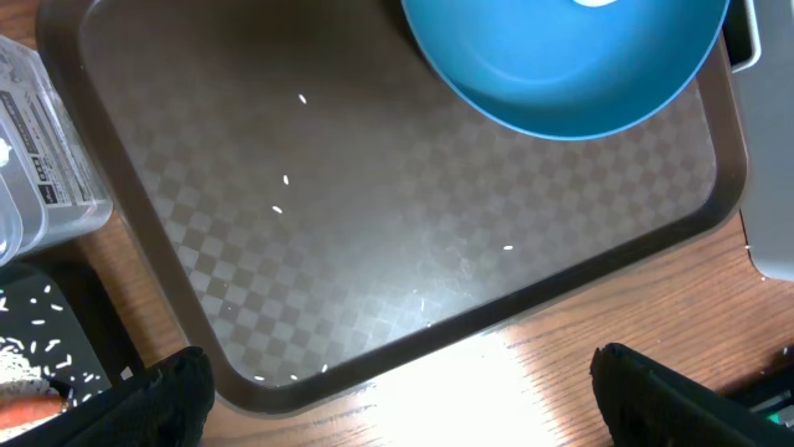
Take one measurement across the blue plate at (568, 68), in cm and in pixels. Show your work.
Actual span ≈ 15.5 cm
Opposite edges: (437, 70), (697, 70)
Apparent span = 697 − 437 = 260 px
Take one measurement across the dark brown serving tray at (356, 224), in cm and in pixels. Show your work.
Actual span ≈ 42.3 cm
Opposite edges: (118, 207), (736, 207)
Apparent span = 736 − 118 = 618 px
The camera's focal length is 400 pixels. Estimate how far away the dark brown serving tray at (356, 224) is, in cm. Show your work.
Depth = focal length × actual span / apparent span = 400 × 42.3 / 618 = 27.4 cm
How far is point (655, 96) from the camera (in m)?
0.24
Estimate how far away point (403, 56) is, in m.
0.26
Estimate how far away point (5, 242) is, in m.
0.16
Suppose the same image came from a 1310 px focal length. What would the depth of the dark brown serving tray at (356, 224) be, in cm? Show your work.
Depth = focal length × actual span / apparent span = 1310 × 42.3 / 618 = 89.7 cm
